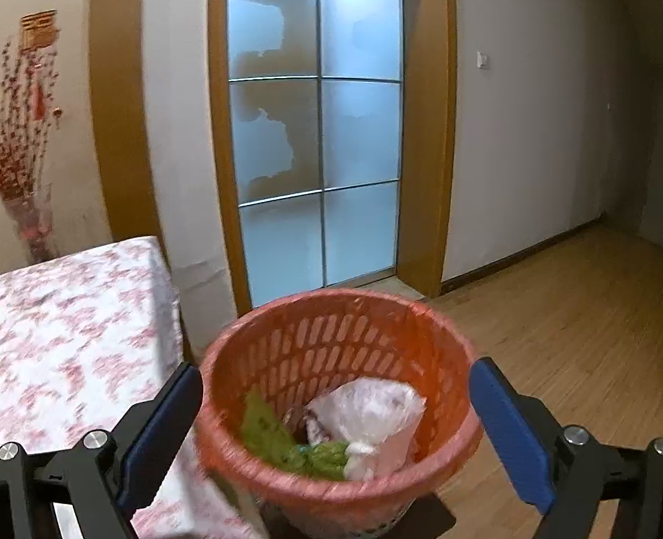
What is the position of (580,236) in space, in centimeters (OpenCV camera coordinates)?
(223.6, -29.0, 260.4)

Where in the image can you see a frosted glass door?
(320, 134)

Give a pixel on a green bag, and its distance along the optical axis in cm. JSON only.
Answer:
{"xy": [275, 435], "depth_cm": 31.4}

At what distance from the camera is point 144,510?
17.8 cm

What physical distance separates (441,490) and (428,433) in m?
0.678

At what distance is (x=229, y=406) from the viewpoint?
32.1 centimetres

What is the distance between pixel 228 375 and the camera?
0.358 m

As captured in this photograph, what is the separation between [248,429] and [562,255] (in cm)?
268.5

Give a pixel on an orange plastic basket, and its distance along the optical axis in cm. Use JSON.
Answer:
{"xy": [383, 493], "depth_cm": 21.2}

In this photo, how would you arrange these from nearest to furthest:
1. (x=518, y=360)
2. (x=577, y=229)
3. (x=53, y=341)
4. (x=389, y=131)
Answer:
1. (x=53, y=341)
2. (x=518, y=360)
3. (x=389, y=131)
4. (x=577, y=229)

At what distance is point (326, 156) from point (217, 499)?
146.9 centimetres

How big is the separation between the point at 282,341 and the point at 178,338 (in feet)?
0.550

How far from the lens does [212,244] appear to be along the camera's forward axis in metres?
1.123

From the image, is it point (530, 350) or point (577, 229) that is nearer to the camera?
point (530, 350)

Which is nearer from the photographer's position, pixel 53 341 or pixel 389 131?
pixel 53 341

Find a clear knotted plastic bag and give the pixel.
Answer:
(372, 410)

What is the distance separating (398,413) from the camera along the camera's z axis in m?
0.361

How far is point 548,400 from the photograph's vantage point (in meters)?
1.122

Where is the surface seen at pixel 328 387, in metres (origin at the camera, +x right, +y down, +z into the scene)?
(-0.004, 0.171, 0.496)

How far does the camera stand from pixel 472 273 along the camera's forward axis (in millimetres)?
1941

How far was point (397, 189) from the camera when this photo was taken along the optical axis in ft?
5.883
